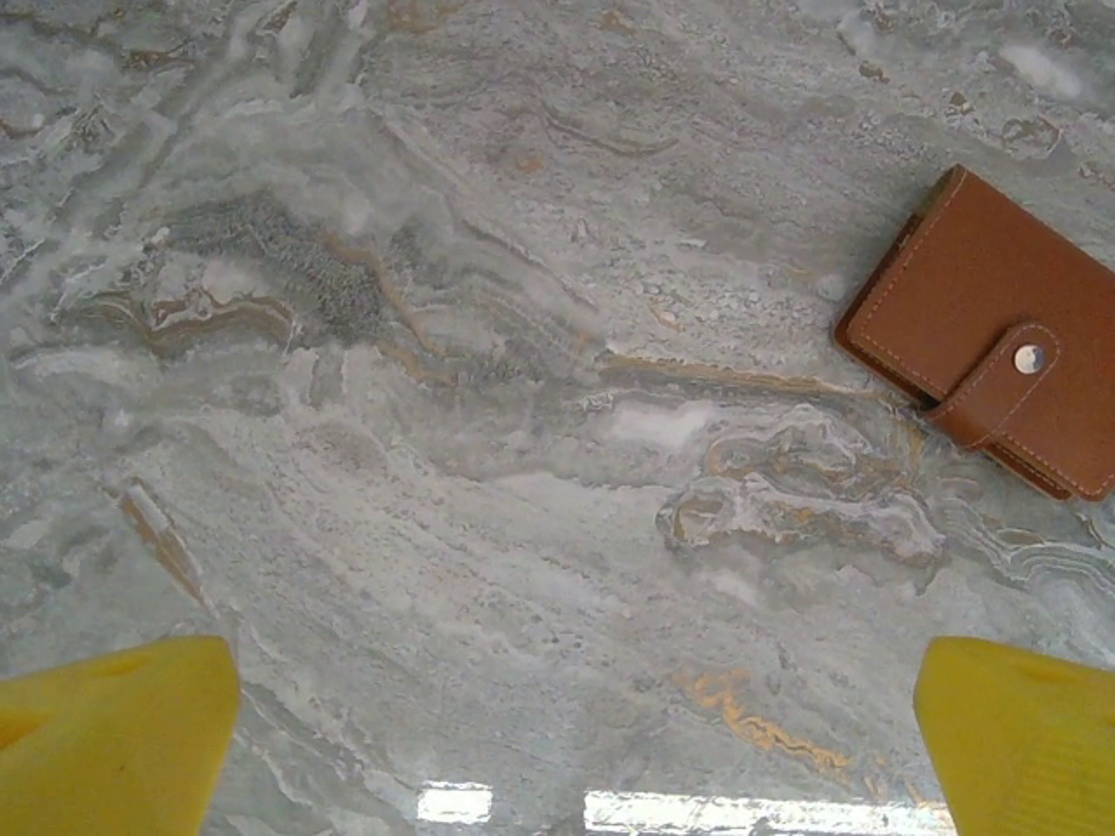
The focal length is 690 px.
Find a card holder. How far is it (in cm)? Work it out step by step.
Pixel: (990, 331)
Endpoints: (952, 437), (1083, 252)
Span in the image = √((1083 − 952)² + (437 − 252)²) = 227 px
True span ≈ 7.7 cm
Depth = focal length × true span / span in the image = 690 × 7.7 / 227 = 23.4 cm
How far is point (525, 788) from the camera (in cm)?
24.6
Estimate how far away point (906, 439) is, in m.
0.25
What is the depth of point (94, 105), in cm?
25.3
